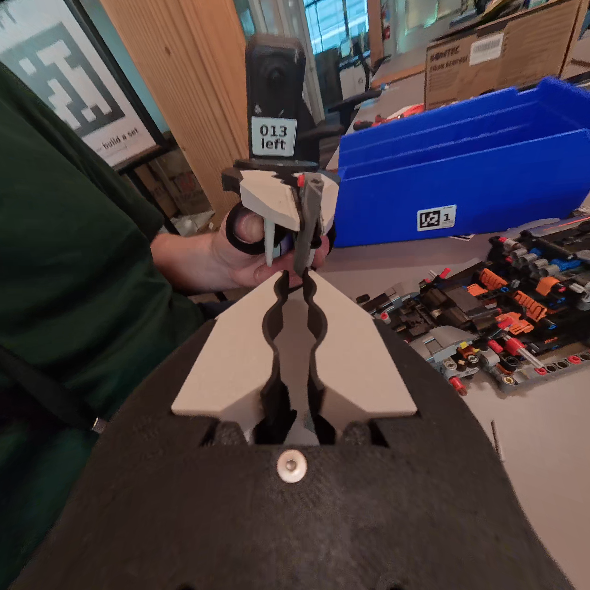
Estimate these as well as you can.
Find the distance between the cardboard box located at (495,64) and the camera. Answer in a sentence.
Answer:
Relative to the camera, the cardboard box located at (495,64) sits at a depth of 58.8 centimetres.
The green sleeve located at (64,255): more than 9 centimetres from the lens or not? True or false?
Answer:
true
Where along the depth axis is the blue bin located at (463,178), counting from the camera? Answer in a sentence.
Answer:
The blue bin located at (463,178) lies at roughly 26.0 centimetres from the camera.
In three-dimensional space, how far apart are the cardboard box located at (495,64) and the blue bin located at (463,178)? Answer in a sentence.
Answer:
A straight line from the cardboard box located at (495,64) to the blue bin located at (463,178) would be 61.6 centimetres long.
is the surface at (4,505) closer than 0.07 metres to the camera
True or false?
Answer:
false
